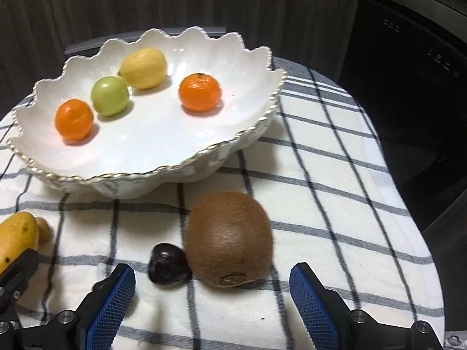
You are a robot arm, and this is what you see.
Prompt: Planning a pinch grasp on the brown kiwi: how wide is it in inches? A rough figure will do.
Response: 2 inches wide.

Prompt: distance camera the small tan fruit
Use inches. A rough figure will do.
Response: That's 7 inches.

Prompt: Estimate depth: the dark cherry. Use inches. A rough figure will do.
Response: About 6 inches from the camera.

